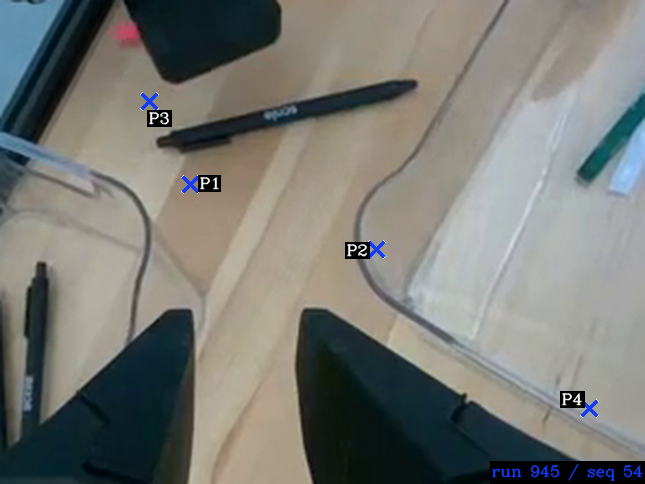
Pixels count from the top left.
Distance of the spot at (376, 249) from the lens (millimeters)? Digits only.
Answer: 369
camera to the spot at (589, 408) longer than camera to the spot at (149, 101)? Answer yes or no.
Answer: no
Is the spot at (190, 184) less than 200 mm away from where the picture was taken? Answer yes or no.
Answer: no
